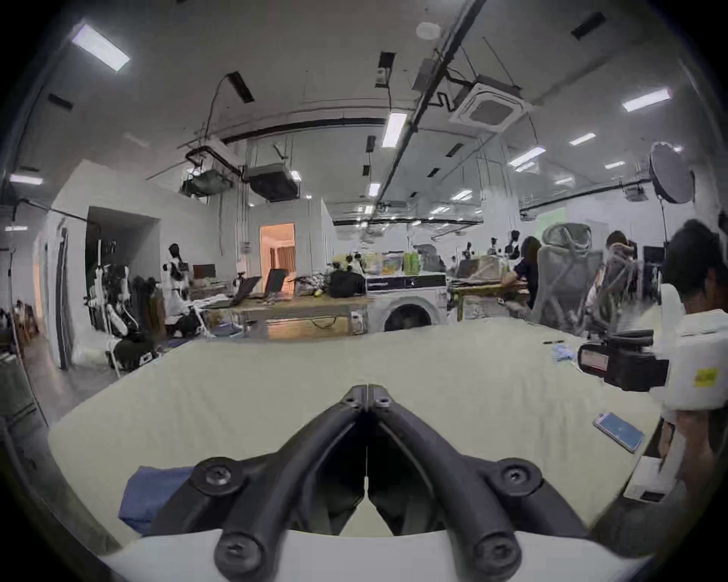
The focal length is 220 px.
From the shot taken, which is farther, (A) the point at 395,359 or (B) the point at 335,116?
(B) the point at 335,116

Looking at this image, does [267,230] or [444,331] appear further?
[267,230]

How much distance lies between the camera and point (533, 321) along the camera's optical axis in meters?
1.06

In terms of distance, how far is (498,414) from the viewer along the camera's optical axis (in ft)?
1.28

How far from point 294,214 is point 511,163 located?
6.17 meters

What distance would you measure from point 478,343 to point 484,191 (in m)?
7.04

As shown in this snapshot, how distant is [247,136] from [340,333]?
4.19m

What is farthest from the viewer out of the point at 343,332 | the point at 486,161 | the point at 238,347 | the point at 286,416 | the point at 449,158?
the point at 449,158

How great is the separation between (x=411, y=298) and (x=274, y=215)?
229.19 inches

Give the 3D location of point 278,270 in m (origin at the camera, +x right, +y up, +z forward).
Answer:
(-0.656, 0.161, 1.570)

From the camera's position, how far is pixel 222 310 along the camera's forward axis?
1.08 meters

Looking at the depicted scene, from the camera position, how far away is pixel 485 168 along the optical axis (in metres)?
5.52

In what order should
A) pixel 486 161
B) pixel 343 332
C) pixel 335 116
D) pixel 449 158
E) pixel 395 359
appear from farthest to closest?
pixel 449 158 > pixel 486 161 > pixel 335 116 > pixel 343 332 > pixel 395 359

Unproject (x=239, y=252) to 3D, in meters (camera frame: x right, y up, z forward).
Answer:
(-3.531, 1.124, 5.416)

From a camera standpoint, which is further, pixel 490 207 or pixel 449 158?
pixel 449 158

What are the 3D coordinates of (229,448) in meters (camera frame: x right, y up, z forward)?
(-0.280, -0.326, 0.312)

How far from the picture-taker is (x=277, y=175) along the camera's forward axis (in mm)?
4490

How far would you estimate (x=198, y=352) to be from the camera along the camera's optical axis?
0.81m

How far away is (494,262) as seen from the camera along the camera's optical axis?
1501 mm

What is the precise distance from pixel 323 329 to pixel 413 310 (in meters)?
0.75

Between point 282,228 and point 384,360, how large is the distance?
627.4 cm

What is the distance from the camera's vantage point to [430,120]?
15.864 ft

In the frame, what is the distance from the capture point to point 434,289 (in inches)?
57.81
